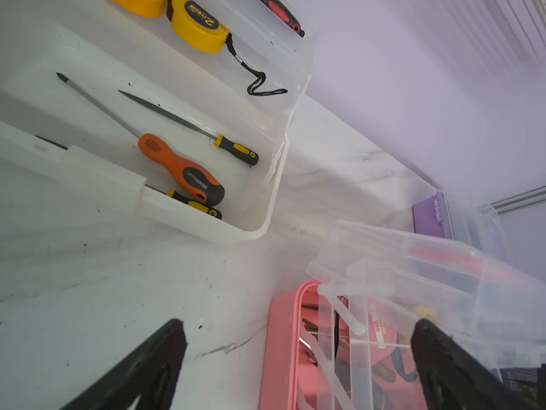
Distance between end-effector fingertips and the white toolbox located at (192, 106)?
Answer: 0.323 m
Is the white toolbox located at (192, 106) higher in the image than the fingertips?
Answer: yes
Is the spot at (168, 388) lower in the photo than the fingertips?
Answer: yes
